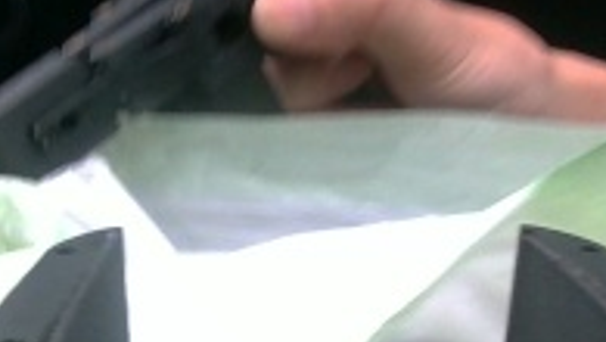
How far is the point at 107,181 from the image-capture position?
172 millimetres

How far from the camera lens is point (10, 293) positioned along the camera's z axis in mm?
81

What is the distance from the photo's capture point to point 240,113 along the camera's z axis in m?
0.193

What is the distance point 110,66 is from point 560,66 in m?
0.144

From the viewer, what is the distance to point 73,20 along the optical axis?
1395mm

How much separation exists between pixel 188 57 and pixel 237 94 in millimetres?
21

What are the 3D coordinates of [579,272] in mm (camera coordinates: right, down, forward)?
(34, 13, 85)

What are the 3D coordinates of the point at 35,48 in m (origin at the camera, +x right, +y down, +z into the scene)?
(-0.581, -0.265, 1.454)

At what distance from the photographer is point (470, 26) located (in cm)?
20.6

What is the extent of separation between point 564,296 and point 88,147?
125mm

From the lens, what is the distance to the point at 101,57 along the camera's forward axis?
0.169 meters

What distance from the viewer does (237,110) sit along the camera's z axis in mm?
191

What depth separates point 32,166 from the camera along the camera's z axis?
0.540ft

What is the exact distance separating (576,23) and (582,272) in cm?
111.3

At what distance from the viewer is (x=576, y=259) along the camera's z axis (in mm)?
89

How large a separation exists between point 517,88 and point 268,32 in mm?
87

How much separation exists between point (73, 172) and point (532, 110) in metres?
0.143

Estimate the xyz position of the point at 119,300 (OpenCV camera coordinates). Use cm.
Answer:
(-2.7, 1.9, 9.8)
